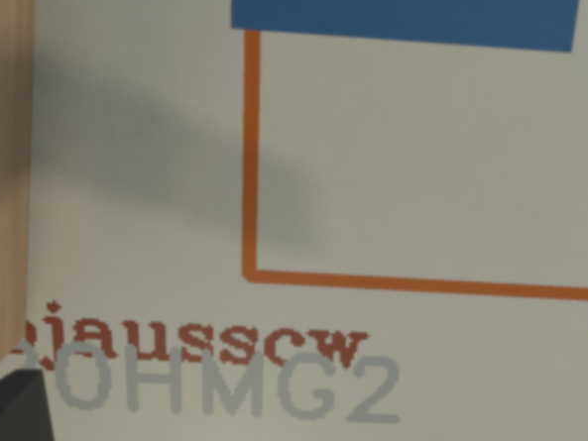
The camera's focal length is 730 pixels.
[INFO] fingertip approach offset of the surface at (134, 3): 3 centimeters
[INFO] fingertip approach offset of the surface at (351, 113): 3 centimeters
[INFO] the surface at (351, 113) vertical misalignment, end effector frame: 3 centimeters up
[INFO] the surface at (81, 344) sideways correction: 5 centimeters to the left
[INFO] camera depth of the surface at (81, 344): 12 centimeters
